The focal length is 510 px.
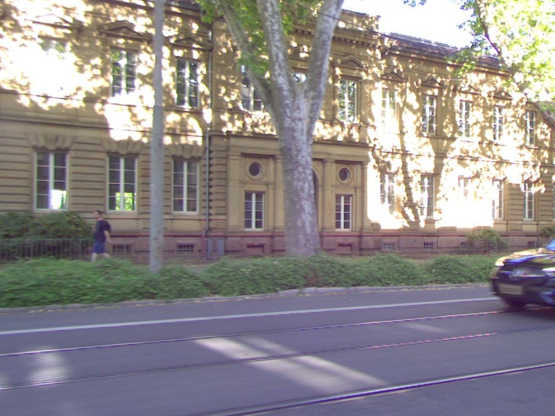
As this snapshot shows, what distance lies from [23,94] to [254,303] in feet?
51.6

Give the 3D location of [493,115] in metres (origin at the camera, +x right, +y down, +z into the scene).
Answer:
(12.66, -5.23, 28.72)

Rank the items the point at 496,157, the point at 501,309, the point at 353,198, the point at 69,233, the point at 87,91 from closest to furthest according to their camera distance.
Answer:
1. the point at 501,309
2. the point at 69,233
3. the point at 87,91
4. the point at 353,198
5. the point at 496,157

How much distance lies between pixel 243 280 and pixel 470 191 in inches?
800

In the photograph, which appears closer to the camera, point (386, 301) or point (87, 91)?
point (386, 301)

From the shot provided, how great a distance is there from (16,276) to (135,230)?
8.30 m

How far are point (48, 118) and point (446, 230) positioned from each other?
63.3 ft

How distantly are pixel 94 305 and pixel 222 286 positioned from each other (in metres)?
2.82

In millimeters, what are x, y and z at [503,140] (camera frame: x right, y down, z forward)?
(13244, -3816, 28689)

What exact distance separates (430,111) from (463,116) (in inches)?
267

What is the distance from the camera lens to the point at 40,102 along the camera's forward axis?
20878mm

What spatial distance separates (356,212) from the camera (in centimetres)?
2460

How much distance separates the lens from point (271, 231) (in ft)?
74.8

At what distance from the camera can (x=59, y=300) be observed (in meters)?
9.68

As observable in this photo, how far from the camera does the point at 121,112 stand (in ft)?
71.4

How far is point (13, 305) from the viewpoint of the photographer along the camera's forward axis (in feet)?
30.1

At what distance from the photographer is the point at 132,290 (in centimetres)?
1049

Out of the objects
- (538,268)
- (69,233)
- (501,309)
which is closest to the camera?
(501,309)

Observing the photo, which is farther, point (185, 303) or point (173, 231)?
point (173, 231)

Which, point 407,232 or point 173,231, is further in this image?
point 407,232

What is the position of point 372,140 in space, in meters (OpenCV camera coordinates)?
(4.59, -3.14, 24.49)

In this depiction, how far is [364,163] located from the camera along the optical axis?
2447 centimetres

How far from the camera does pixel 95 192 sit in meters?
21.4
